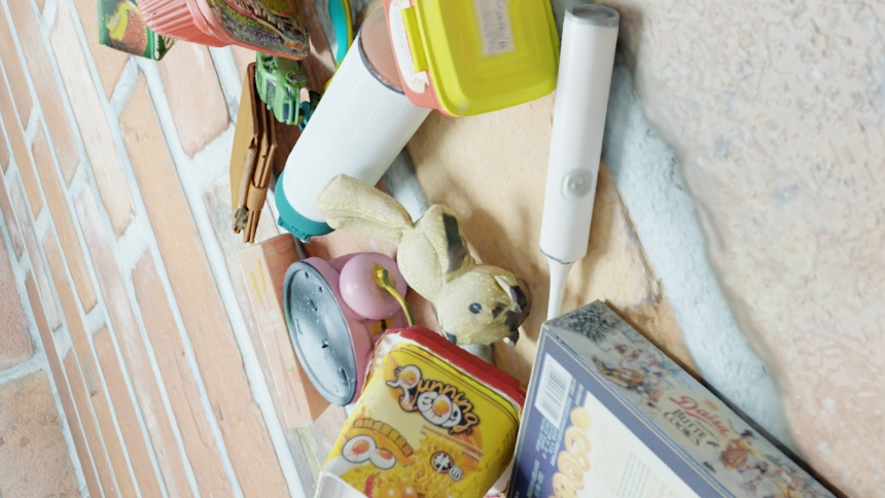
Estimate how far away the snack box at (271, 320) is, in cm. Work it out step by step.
Edge pixels: (267, 238), (308, 425)
Actual size ≈ 16.9 cm
Size in the image = √((308 − 267)² + (425 − 238)²) = 191 px
Focal length ≈ 940 px
Depth = focal length × actual size / size in the image = 940 × 16.9 / 191 = 83.2 cm
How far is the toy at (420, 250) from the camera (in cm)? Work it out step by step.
Edge pixels: (336, 175), (514, 345)
Actual size ≈ 15.7 cm
Size in the image = √((514 − 336)² + (345 − 175)²) = 246 px
Depth = focal length × actual size / size in the image = 940 × 15.7 / 246 = 60.0 cm
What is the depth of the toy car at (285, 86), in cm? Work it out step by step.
Edge pixels: (283, 57), (283, 123)
Actual size ≈ 5.3 cm
Size in the image = 123 − 57 = 66 px
Depth = focal length × actual size / size in the image = 940 × 5.3 / 66 = 75.5 cm
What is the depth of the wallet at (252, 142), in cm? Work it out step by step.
Edge pixels: (256, 65), (232, 226)
Actual size ≈ 14.5 cm
Size in the image = √((256 − 232)² + (226 − 65)²) = 163 px
Depth = focal length × actual size / size in the image = 940 × 14.5 / 163 = 83.6 cm
